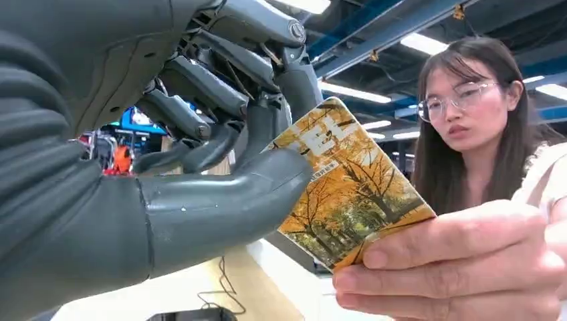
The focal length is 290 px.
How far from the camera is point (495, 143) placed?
0.535 m

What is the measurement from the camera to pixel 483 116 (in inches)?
20.28

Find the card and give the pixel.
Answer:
(347, 194)

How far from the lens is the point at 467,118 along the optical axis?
0.522 m

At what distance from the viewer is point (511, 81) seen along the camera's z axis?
51.1cm

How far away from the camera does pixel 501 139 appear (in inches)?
21.07

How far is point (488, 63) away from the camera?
1.664 ft
